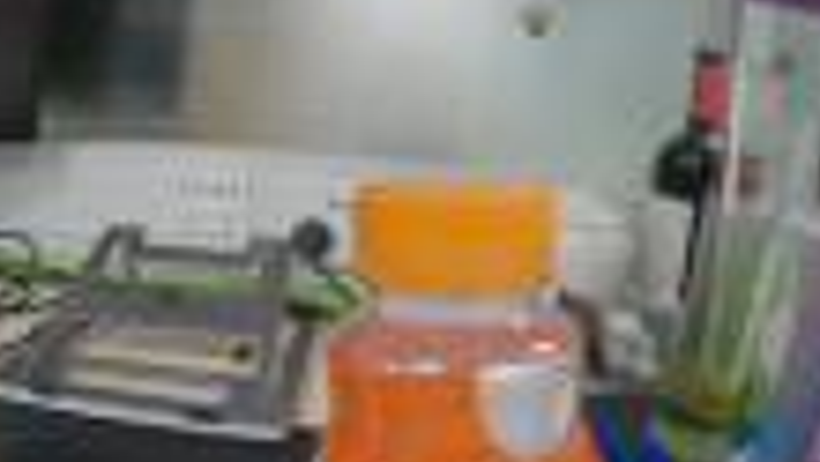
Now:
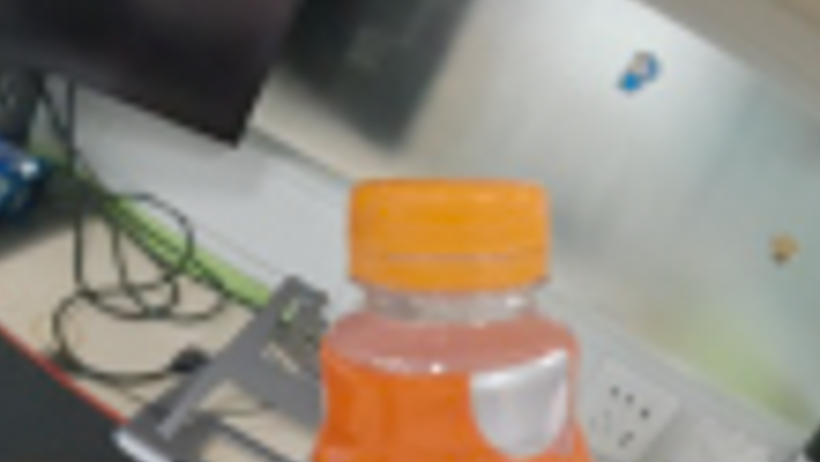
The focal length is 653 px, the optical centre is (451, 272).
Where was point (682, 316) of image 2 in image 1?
[472, 122]
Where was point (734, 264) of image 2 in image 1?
[497, 54]
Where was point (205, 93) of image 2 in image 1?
out of view
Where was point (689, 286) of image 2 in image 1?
[466, 92]
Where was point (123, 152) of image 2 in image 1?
out of view
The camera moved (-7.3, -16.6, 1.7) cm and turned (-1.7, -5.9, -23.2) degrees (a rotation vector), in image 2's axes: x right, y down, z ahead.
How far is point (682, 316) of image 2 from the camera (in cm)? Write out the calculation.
Same point in image 1: (472, 122)
Lens distortion: too large to triangulate
Estimated depth ≈ 56.6 cm
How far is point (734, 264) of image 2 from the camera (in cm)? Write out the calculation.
Same point in image 1: (497, 54)
Lens distortion: too large to triangulate
Estimated depth ≈ 54.4 cm
